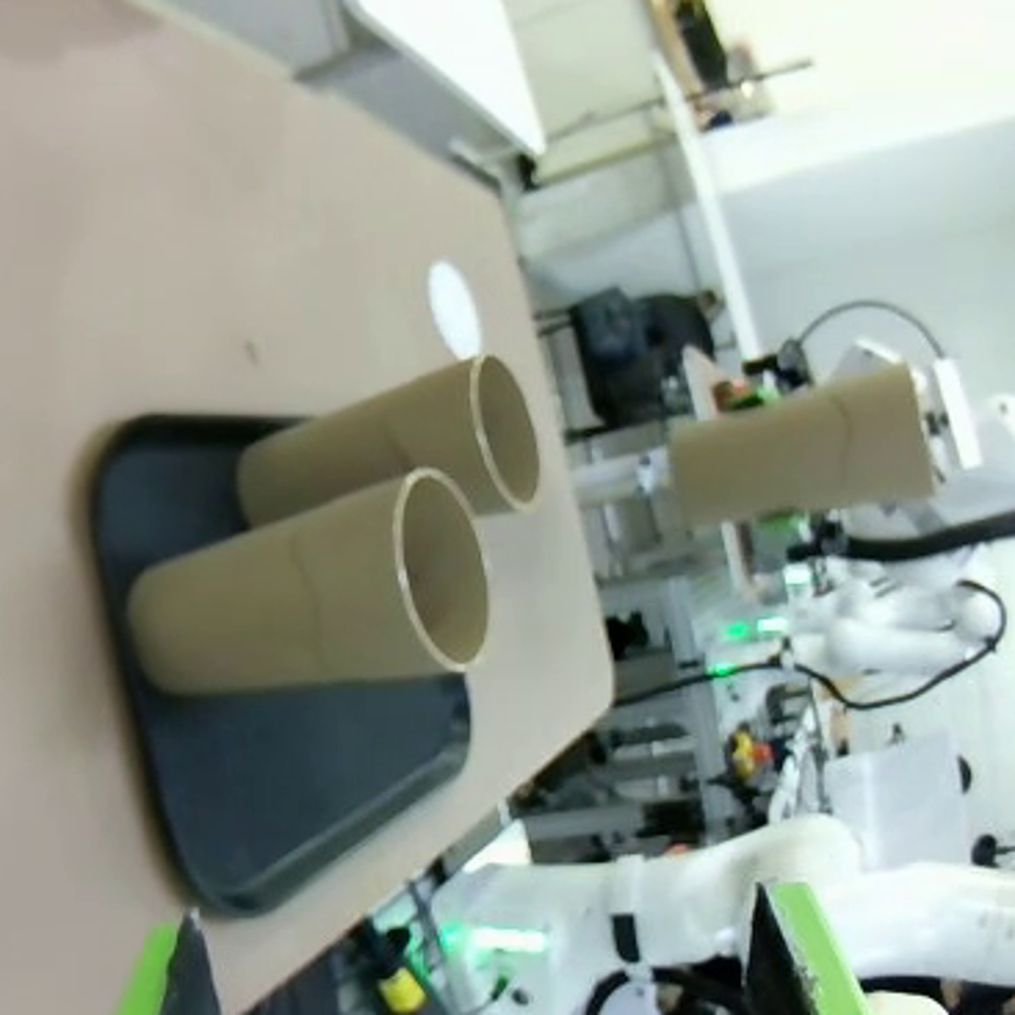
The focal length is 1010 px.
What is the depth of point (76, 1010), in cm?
38.8
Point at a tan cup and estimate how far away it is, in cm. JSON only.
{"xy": [363, 587], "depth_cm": 39.2}
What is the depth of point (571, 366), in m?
3.591
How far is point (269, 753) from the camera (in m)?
0.547
